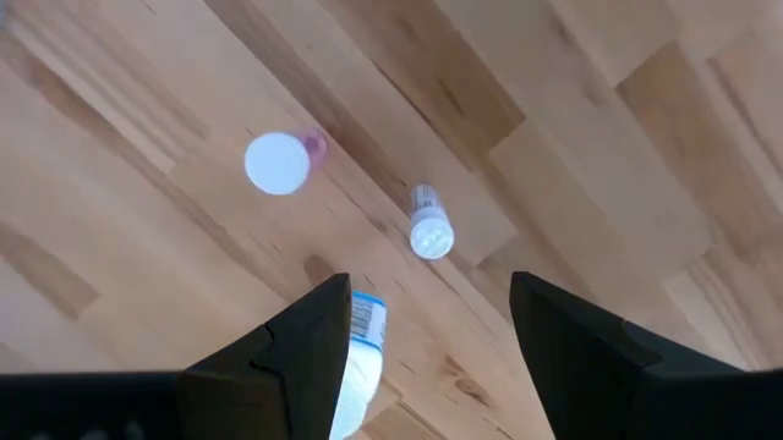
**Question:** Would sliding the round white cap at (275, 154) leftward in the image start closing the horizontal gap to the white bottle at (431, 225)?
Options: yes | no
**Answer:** no

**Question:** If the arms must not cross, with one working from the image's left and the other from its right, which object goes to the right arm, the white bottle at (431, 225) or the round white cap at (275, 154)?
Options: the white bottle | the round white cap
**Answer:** the white bottle

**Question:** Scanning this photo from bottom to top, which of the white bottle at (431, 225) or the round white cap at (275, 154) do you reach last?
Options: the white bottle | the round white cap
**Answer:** the round white cap

